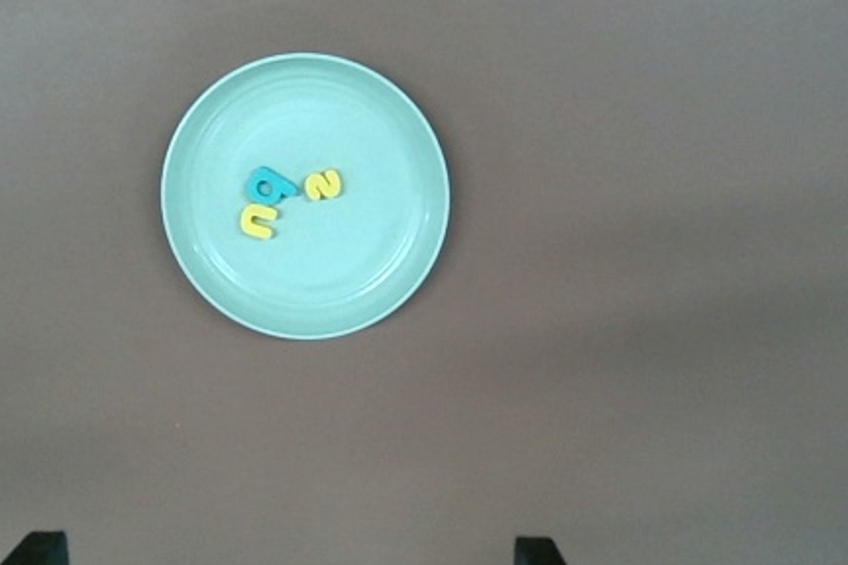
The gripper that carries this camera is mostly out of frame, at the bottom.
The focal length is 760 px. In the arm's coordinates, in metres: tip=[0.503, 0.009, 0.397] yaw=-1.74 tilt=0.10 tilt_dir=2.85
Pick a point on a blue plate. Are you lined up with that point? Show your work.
Blue plate: pixel (346, 259)
Spot straight below the gripper: (334, 241)
Offset right in the picture ≈ 0.007 m
Offset up in the picture ≈ -0.014 m
Picture right, in the arm's axes = (cos(yaw), sin(yaw)) = (cos(-1.74), sin(-1.74)) = (-0.168, -0.986)
Picture up, in the arm's axes = (-sin(yaw), cos(yaw)) = (0.986, -0.168)
Move = offset right × picture right + offset up × picture up = 0.007 × (-0.168, -0.986) + (-0.014) × (0.986, -0.168) = (-0.015, -0.005) m
Target = tip + move = (0.503, 0.009) + (-0.015, -0.005) = (0.488, 0.004) m
Distance to move = √((-0.015)² + (-0.005)²) = 0.016 m
Lined up (within 0.02 m)? 0.016 < 0.02, so yes
